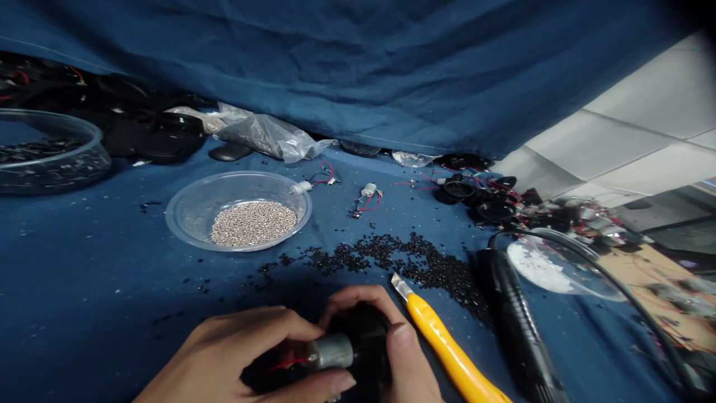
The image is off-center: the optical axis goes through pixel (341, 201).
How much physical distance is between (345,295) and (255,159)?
34.0 centimetres

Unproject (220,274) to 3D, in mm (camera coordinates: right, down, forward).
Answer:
(-132, 105, 195)

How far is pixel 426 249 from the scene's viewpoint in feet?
0.953

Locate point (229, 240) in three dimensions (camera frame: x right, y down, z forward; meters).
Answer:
(-0.133, 0.060, 0.212)

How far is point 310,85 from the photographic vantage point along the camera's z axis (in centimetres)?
34.2

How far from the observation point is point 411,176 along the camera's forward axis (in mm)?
448

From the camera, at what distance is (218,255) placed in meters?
0.209

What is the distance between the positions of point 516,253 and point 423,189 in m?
0.226

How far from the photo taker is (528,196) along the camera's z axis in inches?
18.50

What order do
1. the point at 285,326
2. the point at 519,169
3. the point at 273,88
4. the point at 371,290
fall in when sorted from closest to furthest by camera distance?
the point at 285,326
the point at 371,290
the point at 273,88
the point at 519,169

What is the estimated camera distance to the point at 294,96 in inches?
13.82

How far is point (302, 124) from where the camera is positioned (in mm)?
383

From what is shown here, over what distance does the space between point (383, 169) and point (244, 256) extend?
36.7 centimetres

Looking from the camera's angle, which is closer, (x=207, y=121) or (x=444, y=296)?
(x=444, y=296)

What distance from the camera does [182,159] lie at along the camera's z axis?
0.977 feet

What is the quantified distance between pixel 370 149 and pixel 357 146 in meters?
0.037

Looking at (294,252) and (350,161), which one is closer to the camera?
(294,252)

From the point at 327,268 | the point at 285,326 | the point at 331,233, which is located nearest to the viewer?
the point at 285,326

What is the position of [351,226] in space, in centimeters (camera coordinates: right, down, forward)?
(1.6, 5.2, 28.7)

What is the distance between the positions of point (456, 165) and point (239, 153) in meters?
0.568

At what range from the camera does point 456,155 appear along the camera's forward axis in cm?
54.5

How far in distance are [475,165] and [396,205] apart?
45.0 cm

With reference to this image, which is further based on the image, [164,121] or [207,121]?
[207,121]
